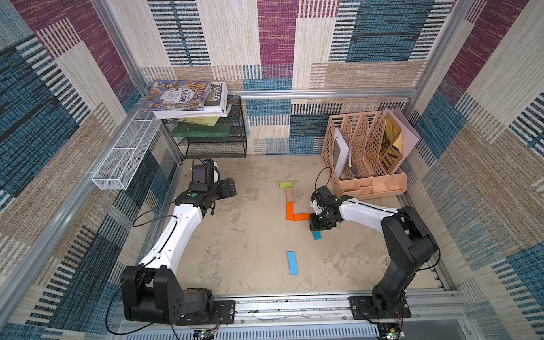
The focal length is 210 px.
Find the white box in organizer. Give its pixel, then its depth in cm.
(341, 149), 96.0 cm
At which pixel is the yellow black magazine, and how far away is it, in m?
(391, 151), 0.995 m
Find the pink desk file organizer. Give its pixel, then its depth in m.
(355, 165), 1.150 m
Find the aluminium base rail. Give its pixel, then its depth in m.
(434, 310), 0.757 m
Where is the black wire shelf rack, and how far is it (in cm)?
(192, 148), 121.0 cm
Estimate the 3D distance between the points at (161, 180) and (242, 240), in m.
0.524
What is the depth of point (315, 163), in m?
1.193
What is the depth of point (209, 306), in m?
0.661
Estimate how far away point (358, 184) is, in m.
0.987
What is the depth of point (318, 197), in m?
0.800
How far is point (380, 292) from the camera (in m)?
0.653
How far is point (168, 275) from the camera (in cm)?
40.5
